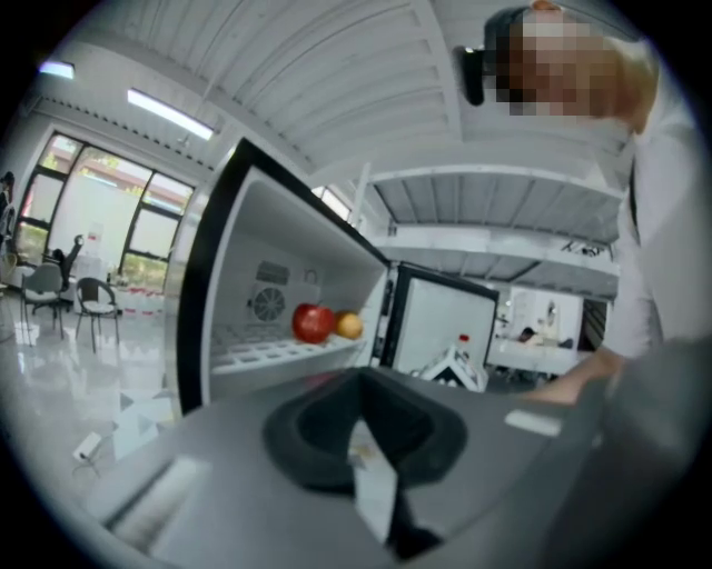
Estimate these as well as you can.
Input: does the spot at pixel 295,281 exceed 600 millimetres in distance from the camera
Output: No
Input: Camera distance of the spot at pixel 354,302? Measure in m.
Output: Approx. 0.459 metres
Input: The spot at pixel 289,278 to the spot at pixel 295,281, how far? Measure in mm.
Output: Approx. 21 millimetres
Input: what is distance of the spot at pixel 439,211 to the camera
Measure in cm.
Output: Approx. 110.7 centimetres
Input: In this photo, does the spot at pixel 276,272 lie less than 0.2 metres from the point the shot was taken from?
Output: No
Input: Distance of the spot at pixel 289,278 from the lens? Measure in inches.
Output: Approx. 16.5 inches
